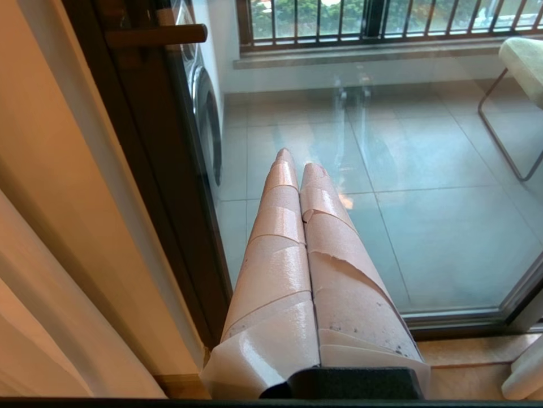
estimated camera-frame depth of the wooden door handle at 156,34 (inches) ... 14.6
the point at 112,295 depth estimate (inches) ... 23.4
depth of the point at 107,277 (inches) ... 21.9
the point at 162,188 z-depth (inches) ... 21.8
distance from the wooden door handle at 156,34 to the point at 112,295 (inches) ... 16.5
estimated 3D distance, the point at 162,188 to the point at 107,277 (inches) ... 6.4
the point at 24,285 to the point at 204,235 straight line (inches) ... 11.6
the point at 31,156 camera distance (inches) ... 15.1
